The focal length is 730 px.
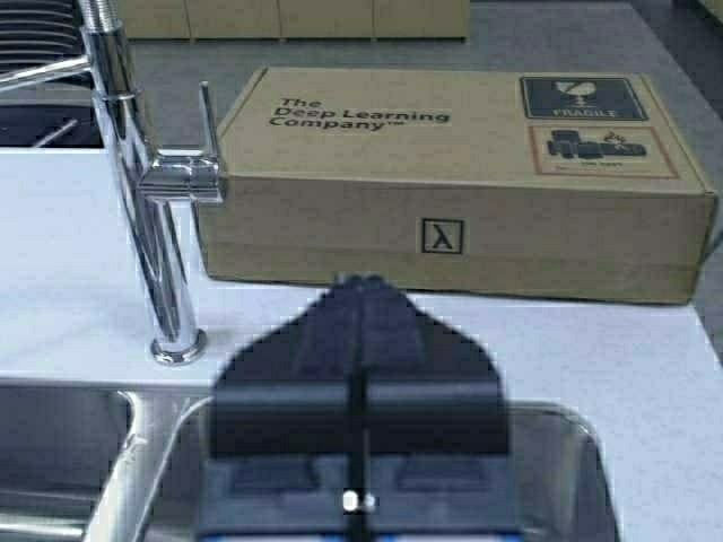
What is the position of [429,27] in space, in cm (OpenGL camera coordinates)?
(23.3, 125.5, -392.7)

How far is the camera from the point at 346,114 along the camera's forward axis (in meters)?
0.826

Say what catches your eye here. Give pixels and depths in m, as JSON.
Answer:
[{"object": "box", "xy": [452, 188], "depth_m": 0.686}]

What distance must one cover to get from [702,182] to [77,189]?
75.6 centimetres

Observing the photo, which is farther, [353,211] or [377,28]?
[377,28]

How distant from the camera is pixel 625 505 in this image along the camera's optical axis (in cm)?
53.8

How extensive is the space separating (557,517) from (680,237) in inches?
11.33

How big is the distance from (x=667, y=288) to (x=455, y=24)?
3.479 metres

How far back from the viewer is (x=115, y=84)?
0.527 meters

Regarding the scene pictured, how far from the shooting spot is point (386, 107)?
2.765 feet

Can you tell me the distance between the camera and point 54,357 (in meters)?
0.680

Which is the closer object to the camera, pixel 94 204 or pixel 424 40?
pixel 94 204

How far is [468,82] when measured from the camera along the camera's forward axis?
2.985ft

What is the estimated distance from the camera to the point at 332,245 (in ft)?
2.401

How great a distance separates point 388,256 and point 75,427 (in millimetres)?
338

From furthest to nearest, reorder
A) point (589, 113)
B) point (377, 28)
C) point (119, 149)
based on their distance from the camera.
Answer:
point (377, 28) > point (589, 113) > point (119, 149)

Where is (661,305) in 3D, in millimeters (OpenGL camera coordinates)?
(279, -50, -730)

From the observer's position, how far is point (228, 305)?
74.0 centimetres
